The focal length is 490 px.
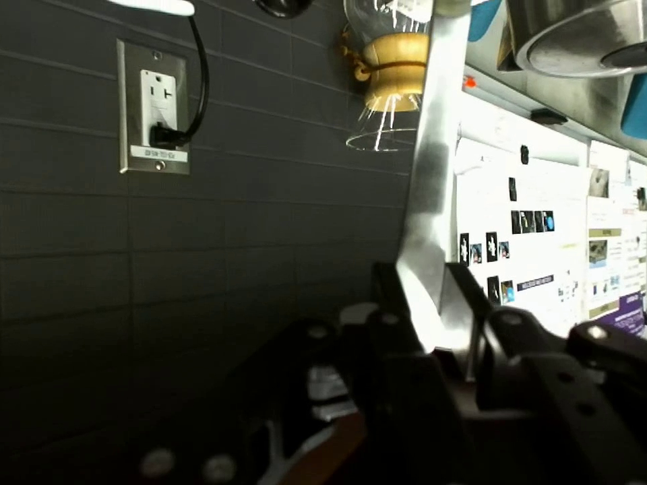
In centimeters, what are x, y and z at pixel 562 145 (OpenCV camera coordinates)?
(83.3, -34.0, 170.7)

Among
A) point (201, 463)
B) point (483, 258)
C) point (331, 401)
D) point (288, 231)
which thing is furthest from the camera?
point (483, 258)

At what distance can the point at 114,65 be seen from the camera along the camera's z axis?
0.418 meters

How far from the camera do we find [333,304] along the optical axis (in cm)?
61.0

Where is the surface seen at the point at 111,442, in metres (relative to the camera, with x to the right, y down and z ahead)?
(-0.175, 0.166, 0.412)

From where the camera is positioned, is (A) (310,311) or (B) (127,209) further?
(A) (310,311)

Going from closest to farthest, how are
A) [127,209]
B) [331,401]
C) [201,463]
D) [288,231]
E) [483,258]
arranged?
[201,463], [331,401], [127,209], [288,231], [483,258]

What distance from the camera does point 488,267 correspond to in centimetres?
124.2

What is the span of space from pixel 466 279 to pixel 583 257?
196.6cm

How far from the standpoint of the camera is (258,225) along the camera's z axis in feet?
1.724

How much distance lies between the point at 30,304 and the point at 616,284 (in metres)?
2.459

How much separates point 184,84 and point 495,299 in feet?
3.397

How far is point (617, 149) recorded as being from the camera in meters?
2.263

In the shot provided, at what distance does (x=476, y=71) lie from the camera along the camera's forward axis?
3.868ft

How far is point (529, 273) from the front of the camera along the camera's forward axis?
1.457 metres

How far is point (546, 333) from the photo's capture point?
0.121 metres

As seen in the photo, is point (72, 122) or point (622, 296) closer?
point (72, 122)

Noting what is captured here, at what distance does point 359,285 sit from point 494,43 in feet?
2.940

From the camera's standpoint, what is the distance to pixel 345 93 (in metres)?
0.628

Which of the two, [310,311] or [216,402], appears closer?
[216,402]

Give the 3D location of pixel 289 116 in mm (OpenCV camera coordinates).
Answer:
(-38, -142, 561)

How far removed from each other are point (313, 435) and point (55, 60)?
384 millimetres

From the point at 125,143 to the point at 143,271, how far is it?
0.362 feet
